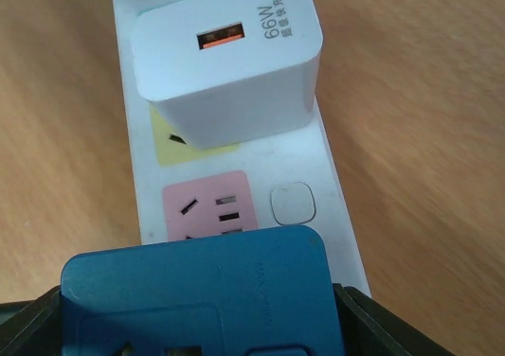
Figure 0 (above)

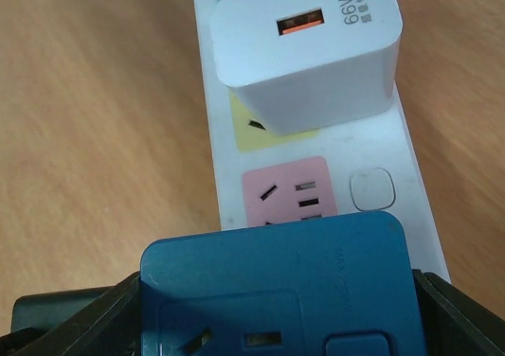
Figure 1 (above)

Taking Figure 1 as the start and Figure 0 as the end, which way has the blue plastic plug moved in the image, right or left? left
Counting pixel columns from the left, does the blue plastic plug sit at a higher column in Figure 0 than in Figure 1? no
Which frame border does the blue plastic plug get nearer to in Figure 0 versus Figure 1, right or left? left
